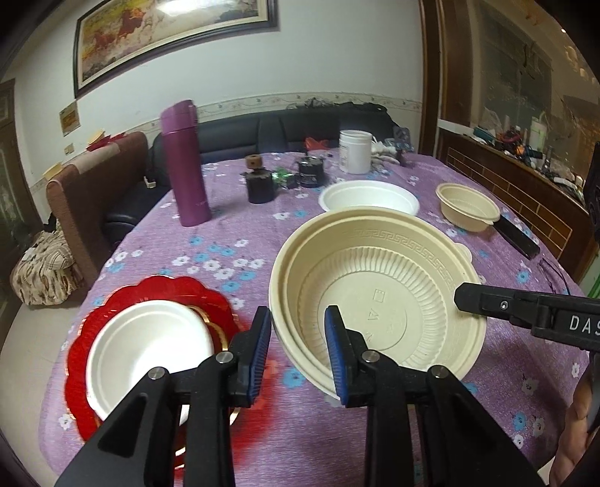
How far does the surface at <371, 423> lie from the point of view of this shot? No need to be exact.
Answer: 5cm
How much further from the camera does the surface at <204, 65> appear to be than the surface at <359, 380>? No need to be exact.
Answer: 113cm
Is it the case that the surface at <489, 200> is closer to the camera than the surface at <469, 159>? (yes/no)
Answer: Yes
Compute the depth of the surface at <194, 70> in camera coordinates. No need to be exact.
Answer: 121cm
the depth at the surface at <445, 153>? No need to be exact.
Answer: 123cm
